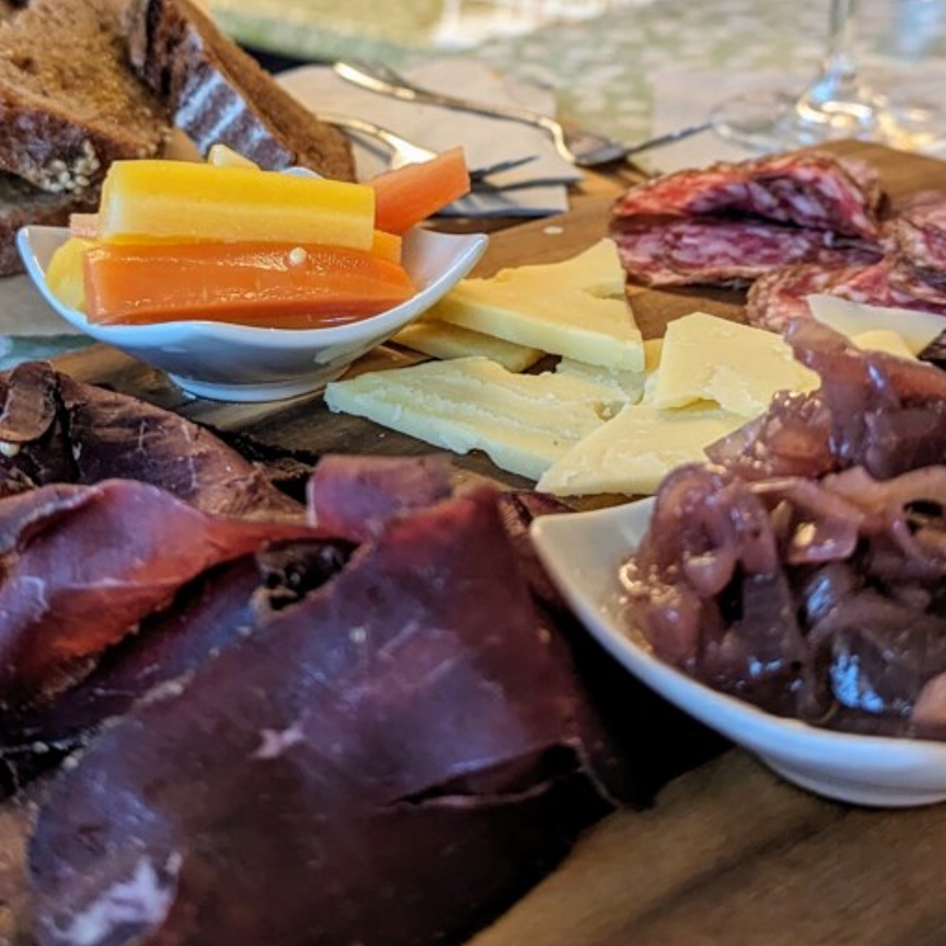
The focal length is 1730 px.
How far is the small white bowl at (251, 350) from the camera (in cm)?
33.9
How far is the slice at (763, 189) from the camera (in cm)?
40.8
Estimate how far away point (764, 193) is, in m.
0.398
